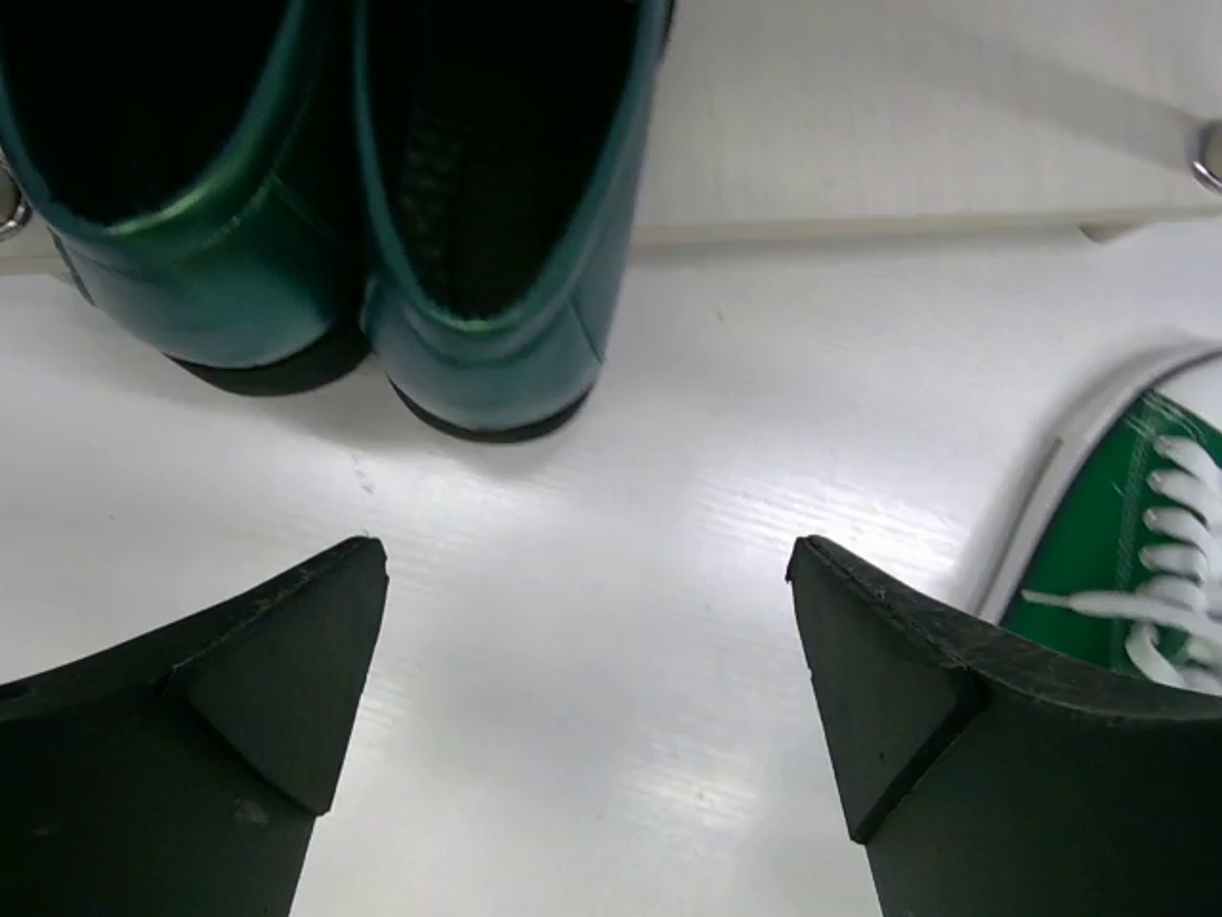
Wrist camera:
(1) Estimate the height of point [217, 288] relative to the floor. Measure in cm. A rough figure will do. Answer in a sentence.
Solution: Point [217, 288] is 15 cm above the floor.
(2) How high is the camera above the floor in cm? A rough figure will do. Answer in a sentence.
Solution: The lens's height over the floor is 32 cm.
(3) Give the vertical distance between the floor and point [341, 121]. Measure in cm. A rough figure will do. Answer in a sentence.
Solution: Measured up from the floor, point [341, 121] is at 15 cm.
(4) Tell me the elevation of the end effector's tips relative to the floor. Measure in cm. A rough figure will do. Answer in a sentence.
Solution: The tool tip's height over the floor is 17 cm.
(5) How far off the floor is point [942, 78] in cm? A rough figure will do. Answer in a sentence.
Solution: Measured up from the floor, point [942, 78] is at 6 cm.
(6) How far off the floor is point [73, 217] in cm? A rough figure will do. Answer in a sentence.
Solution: Point [73, 217] is 17 cm above the floor.
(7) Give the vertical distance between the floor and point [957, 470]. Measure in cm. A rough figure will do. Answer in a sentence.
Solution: Measured up from the floor, point [957, 470] is at 0 cm.
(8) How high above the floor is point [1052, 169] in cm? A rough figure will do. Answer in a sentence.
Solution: Relative to the floor, the height of point [1052, 169] is 6 cm.
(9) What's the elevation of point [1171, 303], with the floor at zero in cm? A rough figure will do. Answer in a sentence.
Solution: Measured up from the floor, point [1171, 303] is at 0 cm.
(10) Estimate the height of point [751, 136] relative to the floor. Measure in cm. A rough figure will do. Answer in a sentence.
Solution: Point [751, 136] is 6 cm above the floor.
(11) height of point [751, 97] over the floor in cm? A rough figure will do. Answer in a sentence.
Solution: Relative to the floor, the height of point [751, 97] is 6 cm.
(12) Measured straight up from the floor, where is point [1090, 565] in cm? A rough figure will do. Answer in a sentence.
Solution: Measured up from the floor, point [1090, 565] is at 4 cm.
